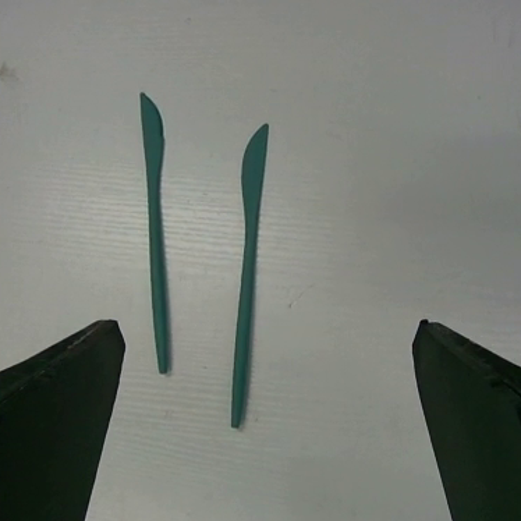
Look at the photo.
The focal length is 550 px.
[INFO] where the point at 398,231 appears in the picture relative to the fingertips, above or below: above
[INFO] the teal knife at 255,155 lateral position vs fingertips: left: 0.3 in
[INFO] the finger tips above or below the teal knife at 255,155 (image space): below
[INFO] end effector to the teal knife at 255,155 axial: 7.7 in
